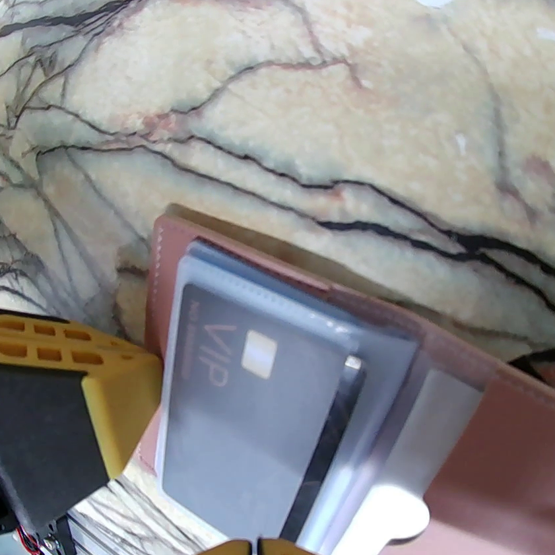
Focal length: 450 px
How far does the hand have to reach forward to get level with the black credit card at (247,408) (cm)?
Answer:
3.4 centimeters
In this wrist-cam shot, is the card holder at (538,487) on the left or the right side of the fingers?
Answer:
right
